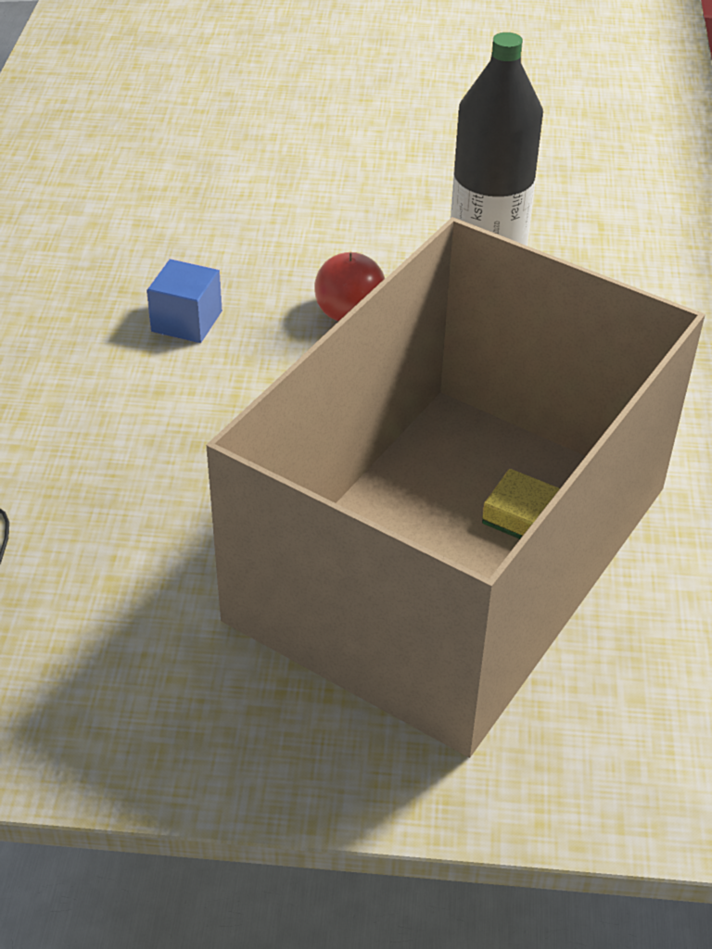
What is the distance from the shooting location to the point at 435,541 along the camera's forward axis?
134.2 cm

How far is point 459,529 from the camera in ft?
4.44

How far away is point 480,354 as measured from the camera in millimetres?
1426

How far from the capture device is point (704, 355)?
60.90 inches

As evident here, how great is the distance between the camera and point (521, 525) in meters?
1.33

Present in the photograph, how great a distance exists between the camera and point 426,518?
136.3cm

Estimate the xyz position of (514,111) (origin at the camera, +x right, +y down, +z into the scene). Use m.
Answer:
(0.160, -0.366, 1.425)

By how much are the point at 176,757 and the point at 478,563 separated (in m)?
0.34

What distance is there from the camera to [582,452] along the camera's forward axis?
4.682ft

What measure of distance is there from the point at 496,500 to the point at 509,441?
11.8cm

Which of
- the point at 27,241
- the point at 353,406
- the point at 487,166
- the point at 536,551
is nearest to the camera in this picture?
the point at 536,551

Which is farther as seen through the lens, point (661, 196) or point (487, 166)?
point (661, 196)

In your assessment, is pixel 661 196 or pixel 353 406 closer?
pixel 353 406

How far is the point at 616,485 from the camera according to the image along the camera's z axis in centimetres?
122.1

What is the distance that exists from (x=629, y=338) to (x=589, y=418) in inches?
4.55

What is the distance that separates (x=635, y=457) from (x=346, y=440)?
272mm

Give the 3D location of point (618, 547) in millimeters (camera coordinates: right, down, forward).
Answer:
(248, 69, 1334)
